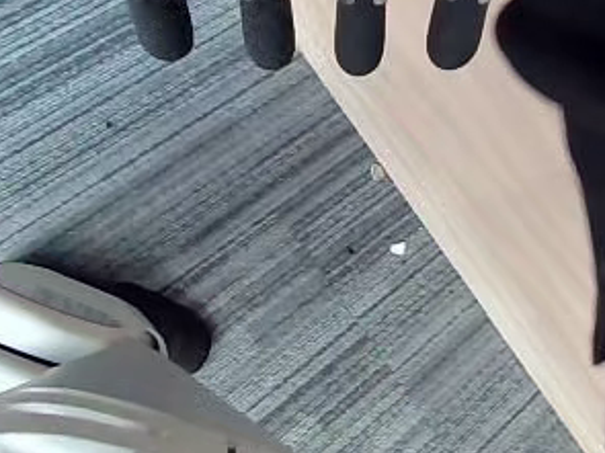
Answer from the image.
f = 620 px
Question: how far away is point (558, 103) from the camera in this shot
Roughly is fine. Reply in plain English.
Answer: I'd estimate 0.06 m.

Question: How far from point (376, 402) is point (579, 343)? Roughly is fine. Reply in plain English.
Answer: Roughly 0.21 m in a straight line.

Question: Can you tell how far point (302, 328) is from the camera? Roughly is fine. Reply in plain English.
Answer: It's about 0.62 m away.

